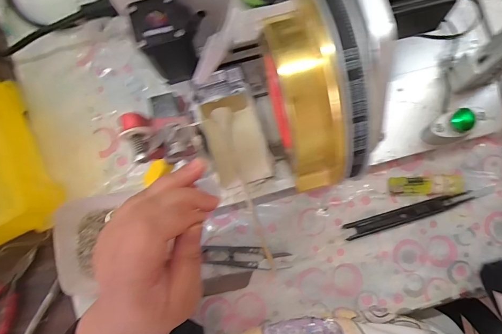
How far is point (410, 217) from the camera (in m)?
0.340
